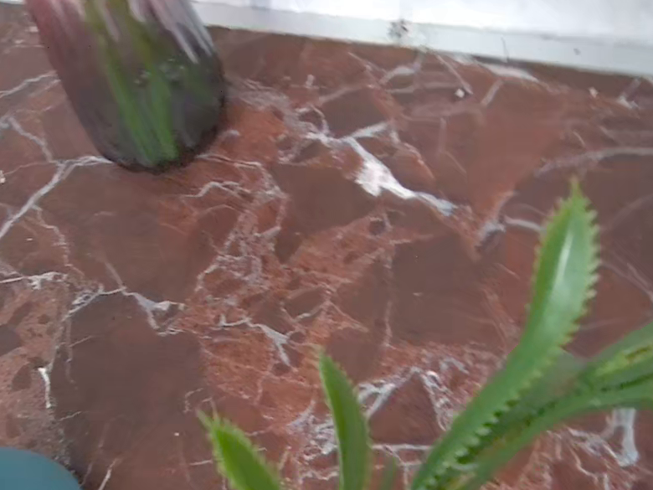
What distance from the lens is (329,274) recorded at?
1.153ft

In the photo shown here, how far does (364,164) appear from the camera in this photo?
385 millimetres

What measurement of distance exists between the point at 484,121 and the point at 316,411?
20.8 centimetres

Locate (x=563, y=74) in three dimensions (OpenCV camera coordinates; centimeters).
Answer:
(15.0, -10.0, 39.9)

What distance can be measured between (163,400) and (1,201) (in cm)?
20.4

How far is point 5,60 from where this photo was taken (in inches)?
18.60

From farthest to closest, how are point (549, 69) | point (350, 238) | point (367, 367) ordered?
point (549, 69)
point (350, 238)
point (367, 367)

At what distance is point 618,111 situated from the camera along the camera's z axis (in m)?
0.381

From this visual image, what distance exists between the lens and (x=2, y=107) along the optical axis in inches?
17.67

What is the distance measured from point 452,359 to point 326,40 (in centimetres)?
24.3

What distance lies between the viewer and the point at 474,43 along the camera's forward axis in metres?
0.431

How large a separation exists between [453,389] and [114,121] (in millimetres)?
259

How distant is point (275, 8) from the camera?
48.3cm

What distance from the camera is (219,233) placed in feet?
1.224

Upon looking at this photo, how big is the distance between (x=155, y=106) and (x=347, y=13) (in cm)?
19.0

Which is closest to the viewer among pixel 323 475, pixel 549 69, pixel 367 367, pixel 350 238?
pixel 323 475

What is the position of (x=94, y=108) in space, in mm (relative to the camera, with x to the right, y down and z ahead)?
(-151, -80, 361)

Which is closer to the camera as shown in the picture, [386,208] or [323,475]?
[323,475]

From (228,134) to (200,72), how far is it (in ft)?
0.181

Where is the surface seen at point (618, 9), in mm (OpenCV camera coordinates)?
(189, -141, 413)

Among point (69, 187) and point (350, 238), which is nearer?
point (350, 238)

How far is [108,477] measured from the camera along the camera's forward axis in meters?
0.307

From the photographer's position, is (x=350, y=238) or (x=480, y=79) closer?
(x=350, y=238)
